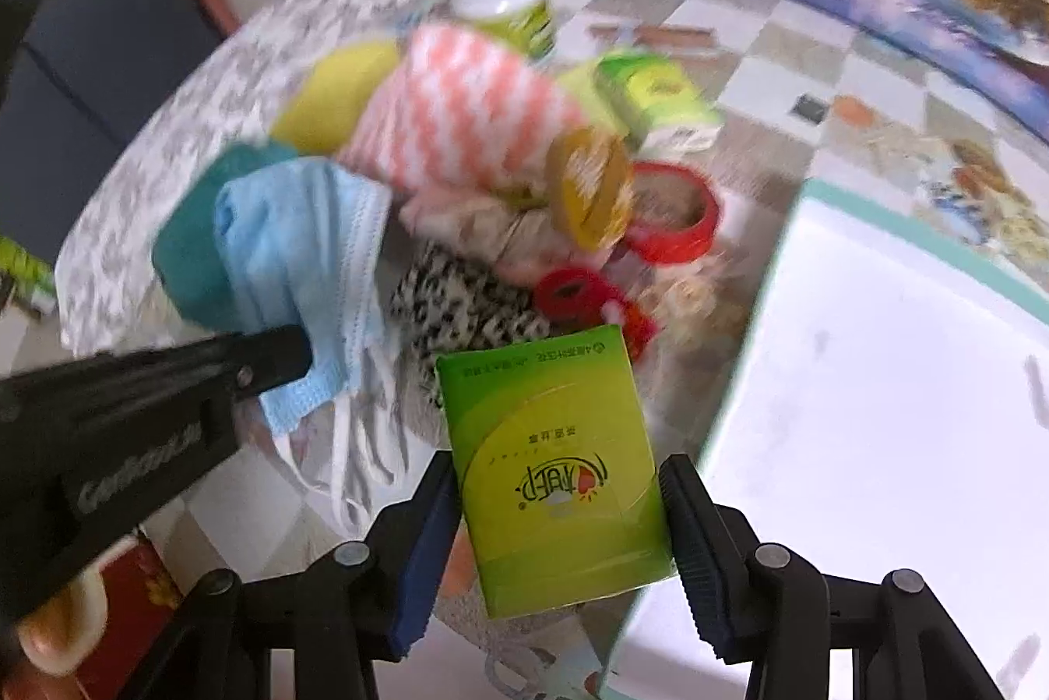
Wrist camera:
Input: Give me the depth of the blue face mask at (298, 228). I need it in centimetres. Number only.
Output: 14.3
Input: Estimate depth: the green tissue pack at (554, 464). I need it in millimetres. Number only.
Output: 102
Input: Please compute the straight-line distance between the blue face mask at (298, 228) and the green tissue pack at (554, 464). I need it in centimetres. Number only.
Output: 11.5
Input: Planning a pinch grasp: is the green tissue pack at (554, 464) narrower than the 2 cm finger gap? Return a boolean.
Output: False
